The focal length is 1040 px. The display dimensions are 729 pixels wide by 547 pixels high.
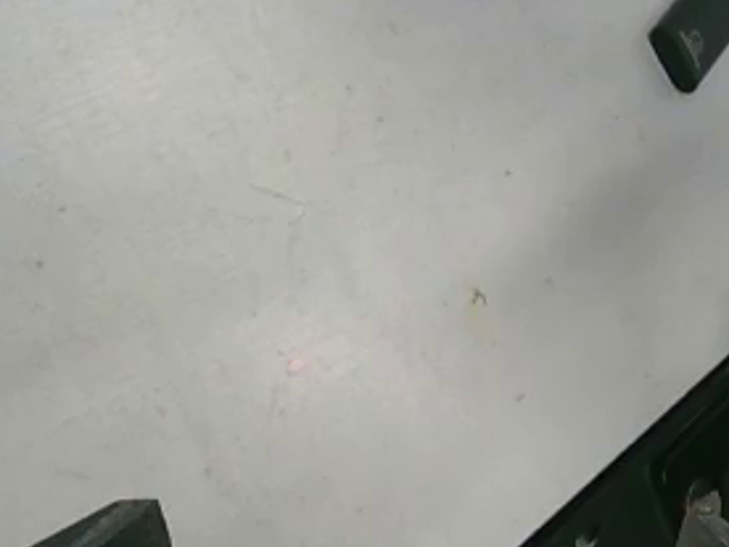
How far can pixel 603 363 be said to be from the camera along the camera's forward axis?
0.495 m

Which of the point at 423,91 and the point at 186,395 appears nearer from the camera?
the point at 186,395

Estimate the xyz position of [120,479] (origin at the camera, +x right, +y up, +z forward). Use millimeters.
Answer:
(-80, -68, 344)

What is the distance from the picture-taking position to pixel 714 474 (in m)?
0.519

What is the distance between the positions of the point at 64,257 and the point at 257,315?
72mm

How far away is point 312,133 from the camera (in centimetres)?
41.1

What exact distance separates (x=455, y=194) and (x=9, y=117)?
0.186m

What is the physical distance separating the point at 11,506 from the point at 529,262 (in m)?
0.250

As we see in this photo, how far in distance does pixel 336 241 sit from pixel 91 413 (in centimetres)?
11.9

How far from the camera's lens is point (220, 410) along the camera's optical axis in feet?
1.210

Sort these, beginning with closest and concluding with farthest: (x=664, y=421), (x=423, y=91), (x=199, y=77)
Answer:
(x=199, y=77)
(x=423, y=91)
(x=664, y=421)

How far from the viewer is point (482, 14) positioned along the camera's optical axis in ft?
1.563

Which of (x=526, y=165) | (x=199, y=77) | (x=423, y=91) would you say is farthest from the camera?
(x=526, y=165)

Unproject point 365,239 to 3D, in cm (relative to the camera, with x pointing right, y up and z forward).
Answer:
(0.1, 1.3, 42.0)

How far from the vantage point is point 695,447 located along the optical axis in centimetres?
51.5

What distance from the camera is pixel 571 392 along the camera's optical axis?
0.479m

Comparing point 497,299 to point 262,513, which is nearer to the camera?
point 262,513

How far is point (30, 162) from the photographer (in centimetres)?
34.4

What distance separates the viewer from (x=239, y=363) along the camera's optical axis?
1.234 ft

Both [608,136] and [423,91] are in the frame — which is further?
[608,136]

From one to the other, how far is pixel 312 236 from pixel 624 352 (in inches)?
7.35

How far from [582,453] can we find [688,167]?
0.581ft

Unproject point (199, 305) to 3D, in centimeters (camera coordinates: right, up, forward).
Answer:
(-5.7, -1.2, 37.1)
